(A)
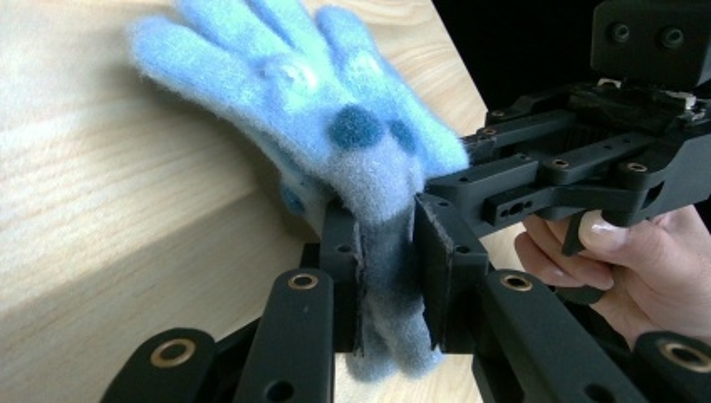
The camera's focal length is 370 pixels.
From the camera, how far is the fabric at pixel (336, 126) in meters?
0.090 m
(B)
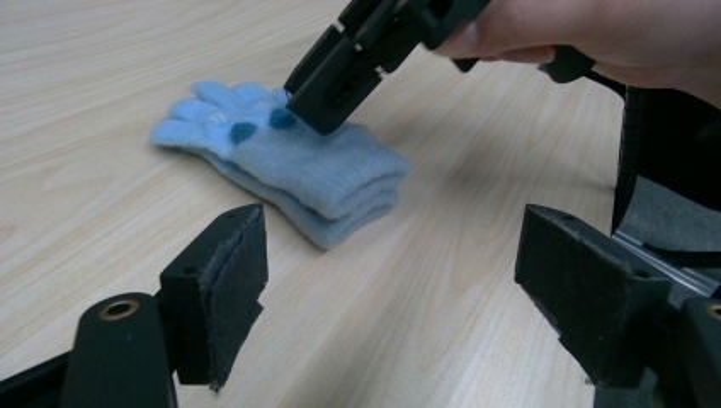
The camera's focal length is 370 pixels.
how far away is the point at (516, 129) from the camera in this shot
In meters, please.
0.290 m
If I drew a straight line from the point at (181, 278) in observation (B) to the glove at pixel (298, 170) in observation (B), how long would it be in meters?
0.107 m
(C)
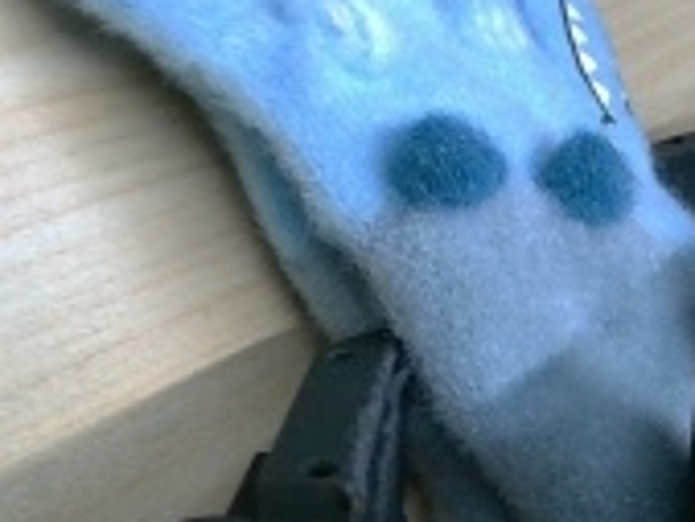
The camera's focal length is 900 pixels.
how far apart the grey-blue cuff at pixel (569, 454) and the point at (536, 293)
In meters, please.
0.020 m
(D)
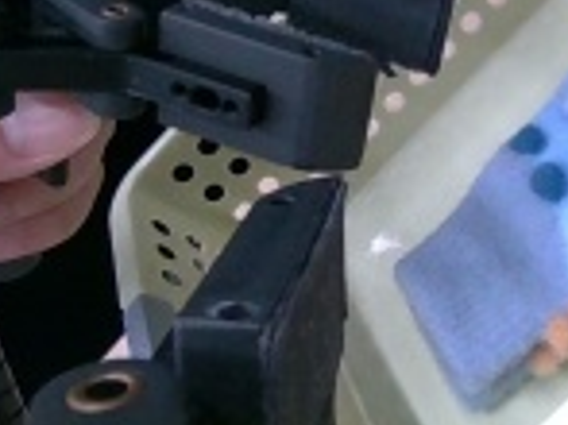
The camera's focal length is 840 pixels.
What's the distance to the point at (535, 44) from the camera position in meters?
0.330 m
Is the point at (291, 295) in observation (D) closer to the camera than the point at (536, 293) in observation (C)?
yes
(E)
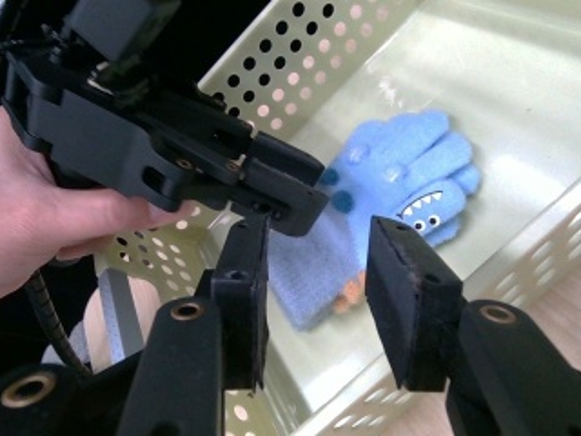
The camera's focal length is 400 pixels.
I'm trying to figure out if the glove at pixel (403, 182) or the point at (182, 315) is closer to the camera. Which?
the point at (182, 315)
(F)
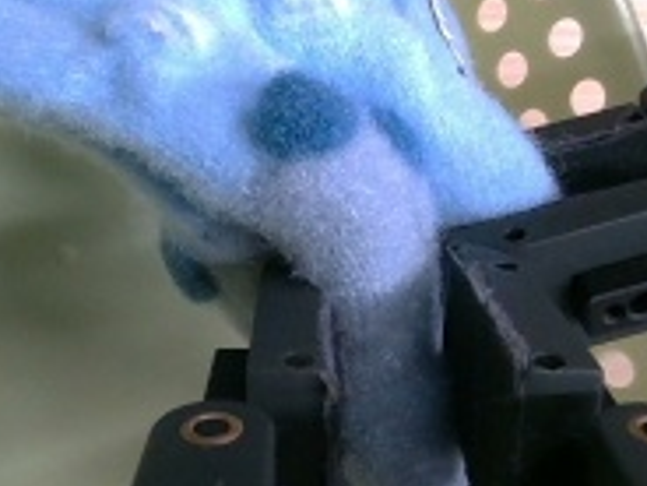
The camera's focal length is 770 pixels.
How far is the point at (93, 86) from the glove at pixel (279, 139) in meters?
0.022 m
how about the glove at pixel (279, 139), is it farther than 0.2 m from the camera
no
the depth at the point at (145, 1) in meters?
0.092 m
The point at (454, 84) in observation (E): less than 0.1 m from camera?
no
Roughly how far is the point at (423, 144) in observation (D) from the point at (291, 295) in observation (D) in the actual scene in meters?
0.280 m
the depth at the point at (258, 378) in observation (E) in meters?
0.080 m
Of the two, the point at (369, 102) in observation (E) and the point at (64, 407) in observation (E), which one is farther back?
the point at (369, 102) in observation (E)
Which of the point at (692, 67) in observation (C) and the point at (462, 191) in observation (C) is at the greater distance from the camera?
the point at (692, 67) in observation (C)
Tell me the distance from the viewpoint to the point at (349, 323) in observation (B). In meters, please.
0.153 m
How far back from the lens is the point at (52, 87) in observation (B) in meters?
0.212 m
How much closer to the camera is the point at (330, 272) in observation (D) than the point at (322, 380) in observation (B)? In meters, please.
0.042 m
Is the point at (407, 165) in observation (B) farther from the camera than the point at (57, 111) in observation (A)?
yes
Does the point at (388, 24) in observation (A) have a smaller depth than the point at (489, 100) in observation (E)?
no
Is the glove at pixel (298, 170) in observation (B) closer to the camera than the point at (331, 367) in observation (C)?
no
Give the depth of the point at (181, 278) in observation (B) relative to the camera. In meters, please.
0.064 m
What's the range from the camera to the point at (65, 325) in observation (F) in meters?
0.164 m
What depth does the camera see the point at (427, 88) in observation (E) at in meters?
0.254 m
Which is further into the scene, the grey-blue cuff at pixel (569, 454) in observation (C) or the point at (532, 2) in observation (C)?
the point at (532, 2) in observation (C)
